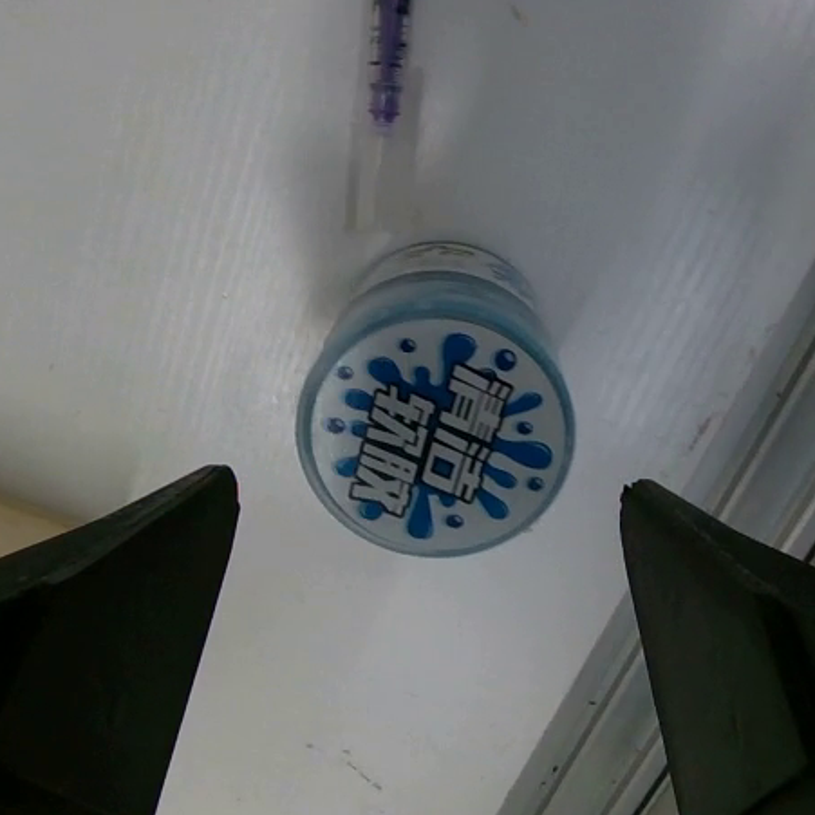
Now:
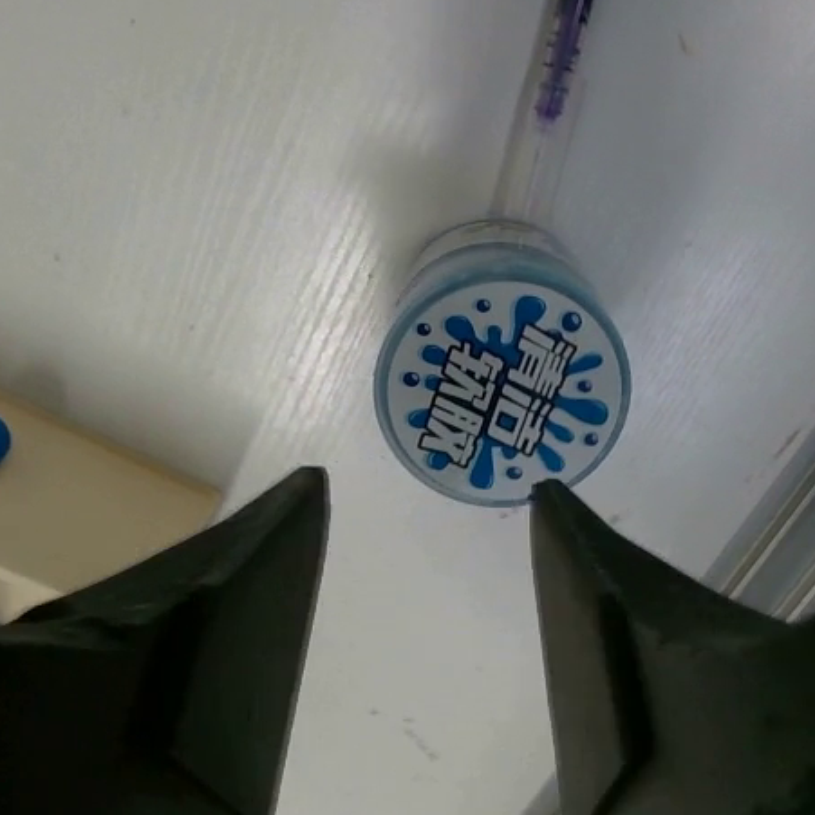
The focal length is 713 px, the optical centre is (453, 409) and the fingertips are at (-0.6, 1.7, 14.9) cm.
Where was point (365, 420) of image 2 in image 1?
[289, 468]
